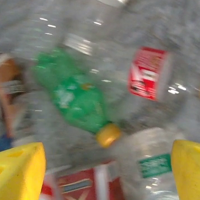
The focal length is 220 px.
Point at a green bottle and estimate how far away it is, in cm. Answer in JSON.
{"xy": [73, 94], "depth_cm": 27.3}
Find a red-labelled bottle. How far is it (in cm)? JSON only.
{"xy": [149, 74], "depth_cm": 23.7}
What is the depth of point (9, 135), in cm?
32.7
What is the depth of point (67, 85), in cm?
28.0
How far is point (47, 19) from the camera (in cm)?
39.6
